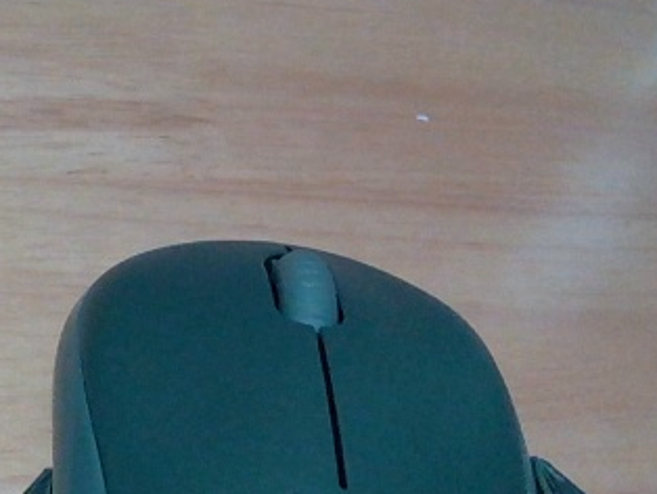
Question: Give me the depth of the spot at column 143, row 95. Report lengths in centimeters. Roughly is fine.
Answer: 19 cm

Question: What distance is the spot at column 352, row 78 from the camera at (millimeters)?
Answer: 217 mm

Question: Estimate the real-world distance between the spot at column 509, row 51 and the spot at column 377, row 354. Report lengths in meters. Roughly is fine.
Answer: 0.18 m

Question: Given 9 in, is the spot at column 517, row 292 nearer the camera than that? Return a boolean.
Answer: true

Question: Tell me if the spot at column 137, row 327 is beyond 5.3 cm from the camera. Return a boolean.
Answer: true

